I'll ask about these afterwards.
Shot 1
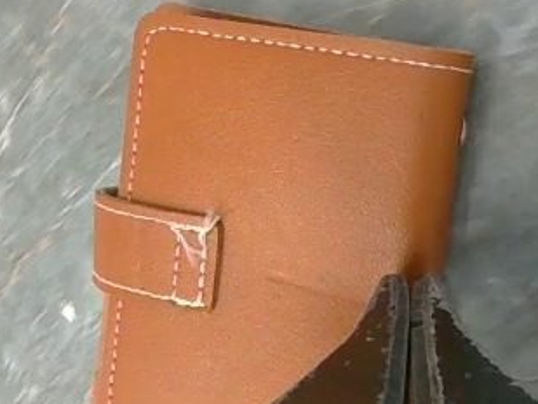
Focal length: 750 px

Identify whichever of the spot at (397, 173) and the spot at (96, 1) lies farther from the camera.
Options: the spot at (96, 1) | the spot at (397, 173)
the spot at (96, 1)
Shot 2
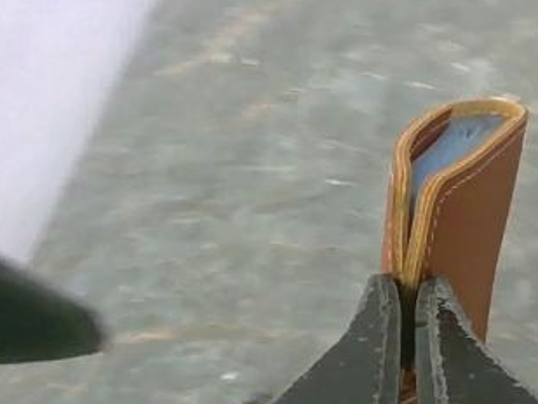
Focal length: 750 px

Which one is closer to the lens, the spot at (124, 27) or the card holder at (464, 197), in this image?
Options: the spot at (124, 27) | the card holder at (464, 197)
the card holder at (464, 197)
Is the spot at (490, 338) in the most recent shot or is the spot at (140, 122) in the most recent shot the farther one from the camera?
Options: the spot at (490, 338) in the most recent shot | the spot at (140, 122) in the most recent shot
the spot at (140, 122) in the most recent shot
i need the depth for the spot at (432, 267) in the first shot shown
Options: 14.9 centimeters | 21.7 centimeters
14.9 centimeters
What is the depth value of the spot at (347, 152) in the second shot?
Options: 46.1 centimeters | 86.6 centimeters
46.1 centimeters
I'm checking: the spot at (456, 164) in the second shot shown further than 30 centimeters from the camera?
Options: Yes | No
No
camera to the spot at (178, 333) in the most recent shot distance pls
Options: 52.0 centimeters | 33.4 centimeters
52.0 centimeters
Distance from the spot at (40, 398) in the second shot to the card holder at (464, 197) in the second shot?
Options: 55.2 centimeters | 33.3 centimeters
55.2 centimeters
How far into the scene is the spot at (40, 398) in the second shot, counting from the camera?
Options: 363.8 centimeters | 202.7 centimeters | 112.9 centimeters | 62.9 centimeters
62.9 centimeters
